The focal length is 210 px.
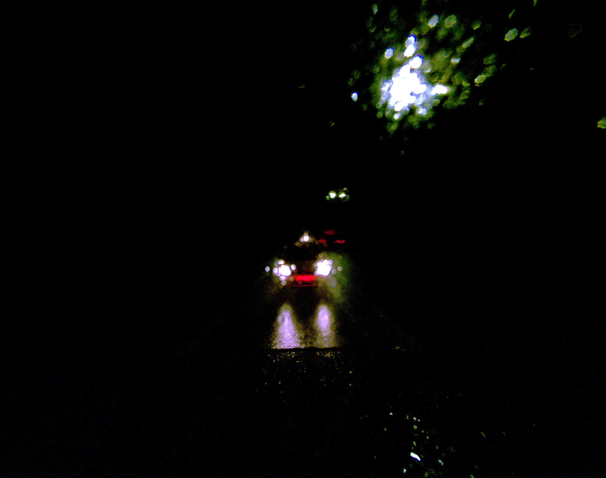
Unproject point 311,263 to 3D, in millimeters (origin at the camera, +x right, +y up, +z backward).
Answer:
(233, -693, -6767)

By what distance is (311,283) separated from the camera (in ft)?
19.9

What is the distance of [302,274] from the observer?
6.18m

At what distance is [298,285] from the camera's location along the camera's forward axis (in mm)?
6060

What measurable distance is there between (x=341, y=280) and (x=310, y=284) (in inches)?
113

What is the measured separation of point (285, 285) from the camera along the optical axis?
614cm

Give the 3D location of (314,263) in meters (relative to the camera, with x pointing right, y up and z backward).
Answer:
(0.33, -0.67, -6.57)

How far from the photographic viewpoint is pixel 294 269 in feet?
20.3

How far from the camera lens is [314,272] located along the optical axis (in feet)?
20.3

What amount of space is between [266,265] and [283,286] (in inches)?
340

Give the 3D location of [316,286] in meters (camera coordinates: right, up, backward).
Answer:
(0.35, -1.28, -6.05)

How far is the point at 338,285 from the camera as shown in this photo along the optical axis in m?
7.68

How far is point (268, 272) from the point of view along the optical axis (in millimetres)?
11305

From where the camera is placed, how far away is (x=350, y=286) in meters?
7.45
